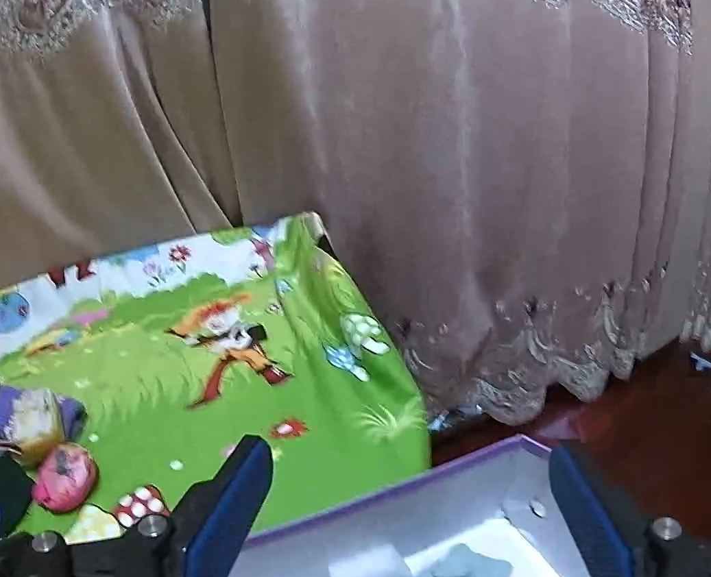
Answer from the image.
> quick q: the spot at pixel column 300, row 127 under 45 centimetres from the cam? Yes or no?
no
